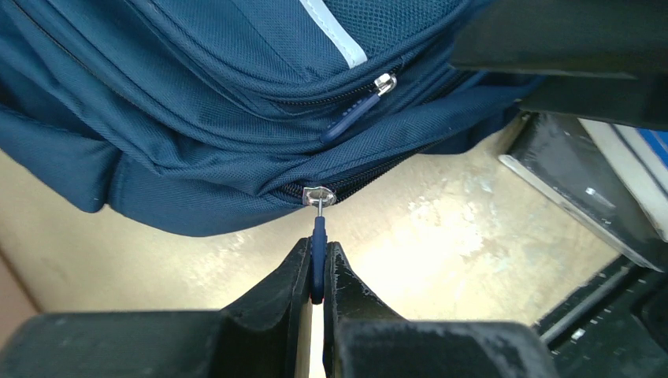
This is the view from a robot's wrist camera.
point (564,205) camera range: 26 centimetres
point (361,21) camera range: 14 centimetres
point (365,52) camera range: 14 centimetres
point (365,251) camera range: 26 centimetres
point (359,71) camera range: 14 centimetres
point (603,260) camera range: 27 centimetres
